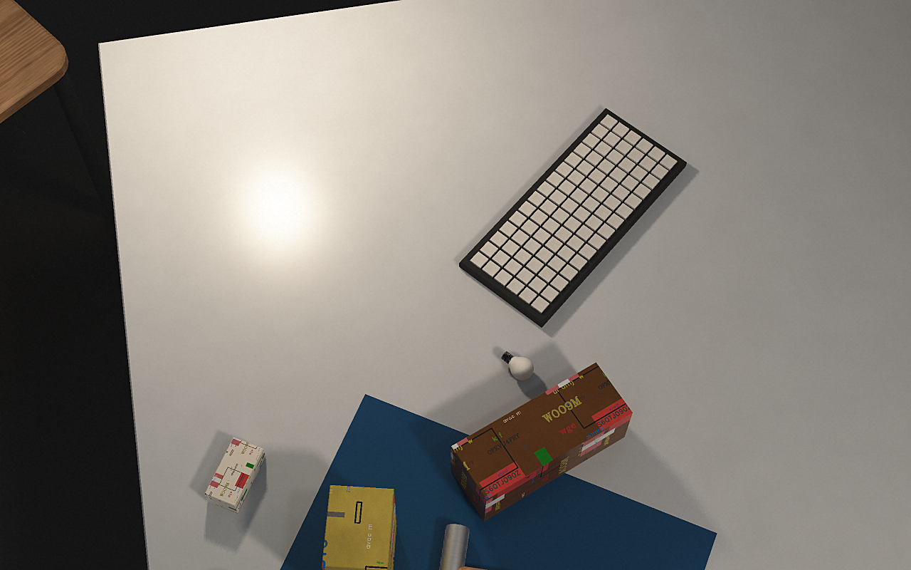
Give me the range from the camera to the box near (539, 441). Use m.

1.55 m from the camera.

How far into the scene is the bulb near (519, 366), counting from the camera, in m?

Its depth is about 1.65 m.

Going by depth from the camera, is the keyboard near (572, 216) the nearer one relative to point (62, 541)? True or false?

true

What's the length of the vector from the box near (539, 441) to point (664, 132), in m?

0.50 m or so.

Determine the distance from the keyboard near (572, 216) to point (433, 60). Use m.

Estimated: 0.31 m.

depth of point (746, 433)
Use m.

Around 1.64 m.

Is the gap between the camera and point (433, 60) smaller than 1 m? True or false?

false

